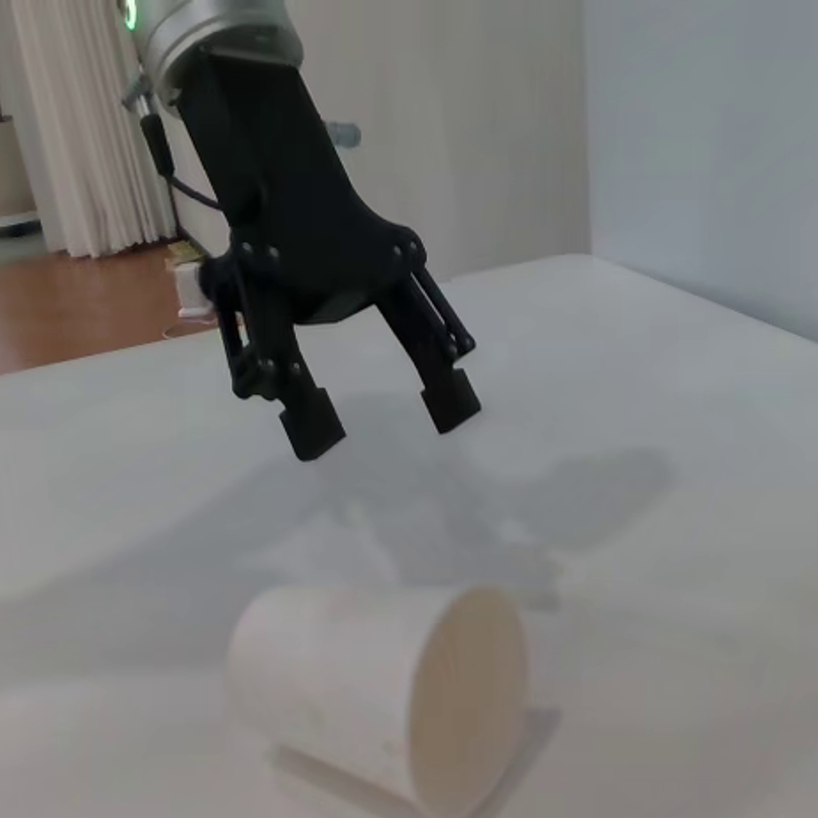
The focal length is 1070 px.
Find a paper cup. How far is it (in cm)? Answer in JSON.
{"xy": [386, 693], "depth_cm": 31.1}
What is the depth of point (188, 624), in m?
0.459
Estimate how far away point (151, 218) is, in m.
3.609
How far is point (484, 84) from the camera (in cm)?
127.6
